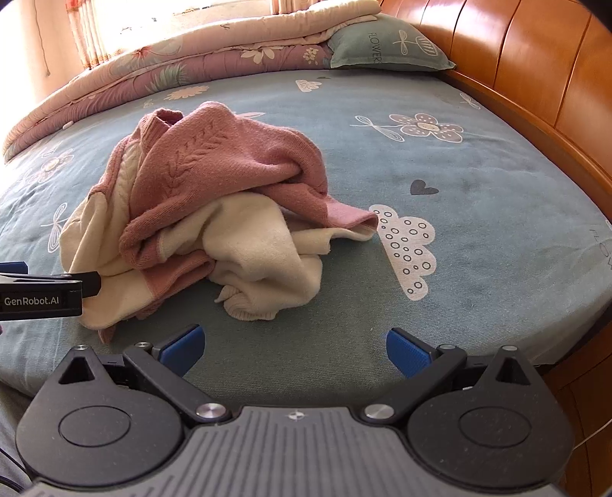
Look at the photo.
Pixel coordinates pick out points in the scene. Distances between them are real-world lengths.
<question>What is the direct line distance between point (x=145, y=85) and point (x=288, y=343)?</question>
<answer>About 1090 mm.</answer>
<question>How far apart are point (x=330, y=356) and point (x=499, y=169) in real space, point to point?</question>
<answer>About 435 mm.</answer>
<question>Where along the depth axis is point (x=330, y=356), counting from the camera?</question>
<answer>About 224 mm.</answer>
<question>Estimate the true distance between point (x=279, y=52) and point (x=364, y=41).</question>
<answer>About 304 mm.</answer>
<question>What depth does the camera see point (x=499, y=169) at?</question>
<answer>About 384 mm.</answer>
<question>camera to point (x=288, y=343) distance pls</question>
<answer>About 233 mm.</answer>
